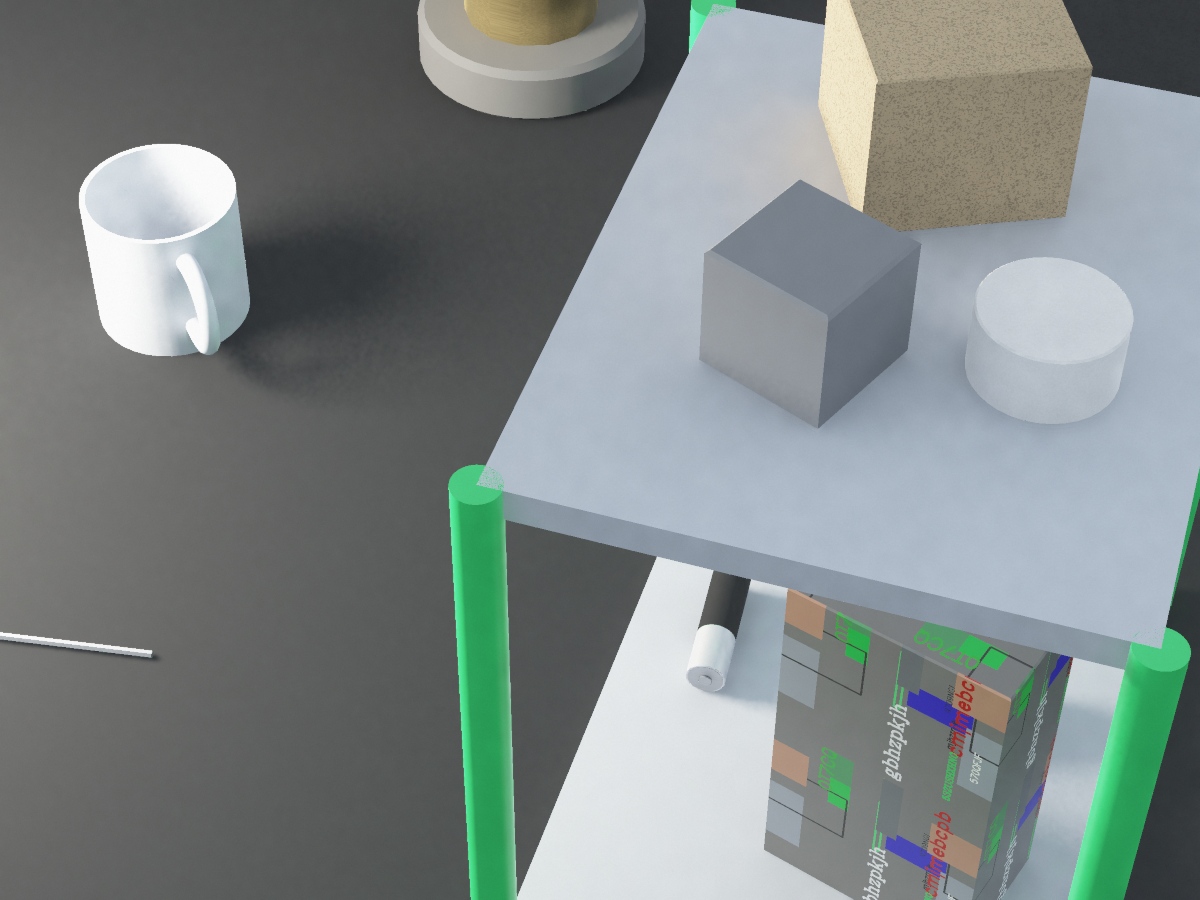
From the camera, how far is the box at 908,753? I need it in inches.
38.0 inches
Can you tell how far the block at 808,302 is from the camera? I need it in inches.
32.3 inches
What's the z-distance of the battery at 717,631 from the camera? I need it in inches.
44.5 inches
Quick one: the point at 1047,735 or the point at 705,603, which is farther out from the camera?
the point at 705,603
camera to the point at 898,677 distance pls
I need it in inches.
37.0 inches
